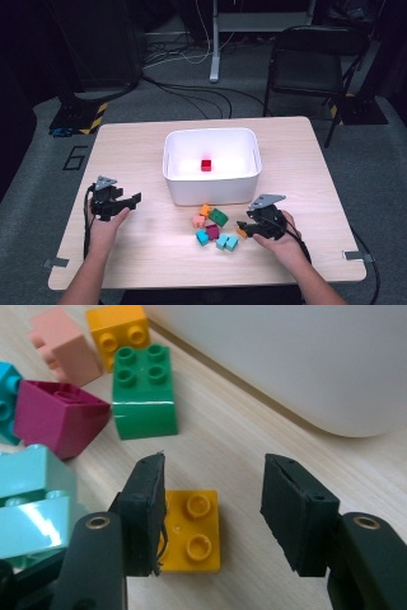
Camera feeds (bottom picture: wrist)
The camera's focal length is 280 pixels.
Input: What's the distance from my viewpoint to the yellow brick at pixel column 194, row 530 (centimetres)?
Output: 10.4 centimetres.
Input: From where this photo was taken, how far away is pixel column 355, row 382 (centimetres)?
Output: I'd say 10.6 centimetres.
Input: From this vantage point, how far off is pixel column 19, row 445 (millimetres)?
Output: Pixel column 19, row 445 sits about 146 millimetres away.
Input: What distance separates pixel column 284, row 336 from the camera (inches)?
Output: The depth is 4.4 inches.
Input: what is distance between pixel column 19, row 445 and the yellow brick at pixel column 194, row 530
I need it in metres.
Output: Approximately 0.111 metres.
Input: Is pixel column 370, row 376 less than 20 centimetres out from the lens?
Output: yes
